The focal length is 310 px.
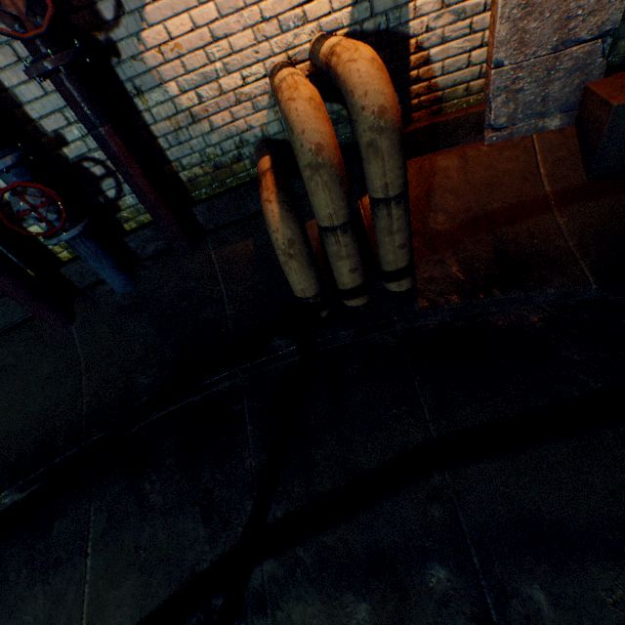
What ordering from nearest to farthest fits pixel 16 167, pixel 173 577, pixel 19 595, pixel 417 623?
pixel 417 623, pixel 173 577, pixel 19 595, pixel 16 167

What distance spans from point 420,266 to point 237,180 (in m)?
1.70

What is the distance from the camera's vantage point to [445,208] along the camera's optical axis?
7.88 feet

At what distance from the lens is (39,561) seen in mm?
1753

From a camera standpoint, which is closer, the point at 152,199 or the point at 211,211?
the point at 152,199

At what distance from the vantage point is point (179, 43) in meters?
2.05

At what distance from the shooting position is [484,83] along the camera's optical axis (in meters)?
2.27

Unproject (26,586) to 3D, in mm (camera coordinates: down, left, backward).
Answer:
(1474, 1537, -1682)

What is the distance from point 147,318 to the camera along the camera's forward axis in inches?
103

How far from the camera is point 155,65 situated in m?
2.10

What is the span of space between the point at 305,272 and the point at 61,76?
70.2 inches

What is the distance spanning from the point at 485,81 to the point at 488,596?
2986 millimetres

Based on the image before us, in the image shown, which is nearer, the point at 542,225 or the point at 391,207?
the point at 391,207

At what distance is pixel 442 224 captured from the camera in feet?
7.76

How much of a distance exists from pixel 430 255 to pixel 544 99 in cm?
132

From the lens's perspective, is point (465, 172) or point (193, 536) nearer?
point (193, 536)

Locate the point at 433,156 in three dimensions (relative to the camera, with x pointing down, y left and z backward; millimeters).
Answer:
(-1268, -982, -2545)

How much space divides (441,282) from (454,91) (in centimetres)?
150

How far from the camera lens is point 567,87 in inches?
83.0

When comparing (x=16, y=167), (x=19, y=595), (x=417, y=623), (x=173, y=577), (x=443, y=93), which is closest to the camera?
(x=417, y=623)

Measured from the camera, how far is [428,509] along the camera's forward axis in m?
1.40

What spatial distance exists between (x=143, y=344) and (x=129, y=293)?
52 cm

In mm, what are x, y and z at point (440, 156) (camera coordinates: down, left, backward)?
(-1251, -1031, -2510)
